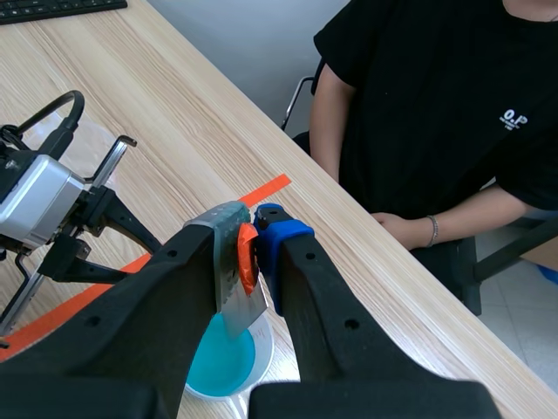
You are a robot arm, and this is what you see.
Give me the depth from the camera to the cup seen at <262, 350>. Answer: 34.3 centimetres
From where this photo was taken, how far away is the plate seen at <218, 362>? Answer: 35.8 centimetres
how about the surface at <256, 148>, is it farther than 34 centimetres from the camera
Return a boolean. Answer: True
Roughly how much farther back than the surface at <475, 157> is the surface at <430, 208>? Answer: 9.9 centimetres
